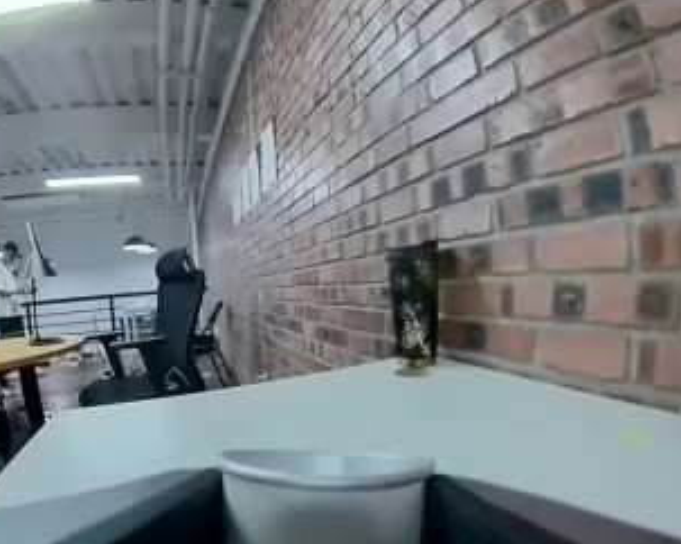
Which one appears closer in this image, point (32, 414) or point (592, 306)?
point (592, 306)

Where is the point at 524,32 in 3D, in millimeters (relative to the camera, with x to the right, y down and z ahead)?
(253, -336, 395)

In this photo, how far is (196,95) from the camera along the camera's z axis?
2.689 m

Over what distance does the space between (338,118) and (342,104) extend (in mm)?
42

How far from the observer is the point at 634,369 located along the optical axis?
295mm

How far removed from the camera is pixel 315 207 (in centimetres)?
107.9

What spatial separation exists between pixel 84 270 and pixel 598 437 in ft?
18.097

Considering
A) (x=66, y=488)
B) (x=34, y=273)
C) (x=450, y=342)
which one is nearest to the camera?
(x=66, y=488)

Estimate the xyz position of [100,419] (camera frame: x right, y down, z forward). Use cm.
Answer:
(-30.0, 17.8, 34.4)

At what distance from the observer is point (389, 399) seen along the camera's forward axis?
0.400 m

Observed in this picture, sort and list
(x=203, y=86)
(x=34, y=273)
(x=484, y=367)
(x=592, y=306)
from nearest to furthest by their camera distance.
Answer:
1. (x=592, y=306)
2. (x=484, y=367)
3. (x=34, y=273)
4. (x=203, y=86)

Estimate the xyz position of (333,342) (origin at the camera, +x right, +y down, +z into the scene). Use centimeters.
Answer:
(-2.0, 21.1, 99.6)

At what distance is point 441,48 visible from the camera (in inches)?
21.27

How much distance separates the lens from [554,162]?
0.386 metres

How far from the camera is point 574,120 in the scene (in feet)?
1.167

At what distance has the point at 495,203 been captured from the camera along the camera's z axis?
1.558 ft

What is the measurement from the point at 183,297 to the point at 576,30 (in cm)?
173.1

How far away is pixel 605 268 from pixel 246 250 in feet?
6.607

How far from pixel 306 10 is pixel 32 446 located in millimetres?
1409

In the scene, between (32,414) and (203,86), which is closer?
(32,414)

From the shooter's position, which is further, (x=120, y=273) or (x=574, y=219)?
(x=120, y=273)

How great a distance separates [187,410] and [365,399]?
226 millimetres

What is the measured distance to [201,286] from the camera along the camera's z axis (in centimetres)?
156.5
